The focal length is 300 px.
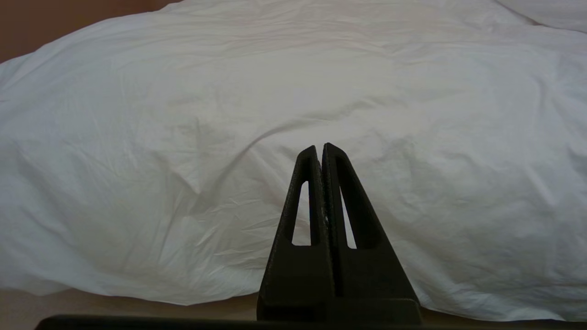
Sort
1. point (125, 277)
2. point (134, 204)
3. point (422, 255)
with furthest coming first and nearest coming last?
point (125, 277), point (422, 255), point (134, 204)

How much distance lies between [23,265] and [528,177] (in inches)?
31.92

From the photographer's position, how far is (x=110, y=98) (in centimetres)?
47.3

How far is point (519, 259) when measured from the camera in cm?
45.9

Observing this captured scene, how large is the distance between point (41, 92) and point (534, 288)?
876 millimetres

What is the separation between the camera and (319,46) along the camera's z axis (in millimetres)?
526

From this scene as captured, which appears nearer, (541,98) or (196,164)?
(196,164)

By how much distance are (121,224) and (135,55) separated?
288 mm

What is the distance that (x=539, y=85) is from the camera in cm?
48.0

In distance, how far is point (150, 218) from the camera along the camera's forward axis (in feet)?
1.50

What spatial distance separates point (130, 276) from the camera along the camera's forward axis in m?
0.52

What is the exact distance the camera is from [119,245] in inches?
18.89

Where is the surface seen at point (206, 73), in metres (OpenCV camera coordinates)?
(-0.139, -0.150, 0.478)

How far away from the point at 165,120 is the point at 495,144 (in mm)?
483

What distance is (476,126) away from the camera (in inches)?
17.39

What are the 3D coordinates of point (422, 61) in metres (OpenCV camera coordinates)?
(0.217, -0.178, 0.504)

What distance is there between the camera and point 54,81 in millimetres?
500

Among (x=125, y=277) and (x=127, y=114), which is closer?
(x=127, y=114)

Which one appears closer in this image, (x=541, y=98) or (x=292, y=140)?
(x=292, y=140)

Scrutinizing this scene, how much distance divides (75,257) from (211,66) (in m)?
0.41

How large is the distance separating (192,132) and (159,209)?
0.13 metres

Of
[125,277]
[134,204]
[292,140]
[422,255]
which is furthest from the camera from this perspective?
[125,277]

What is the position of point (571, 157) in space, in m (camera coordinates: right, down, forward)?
(0.397, -0.013, 0.426)
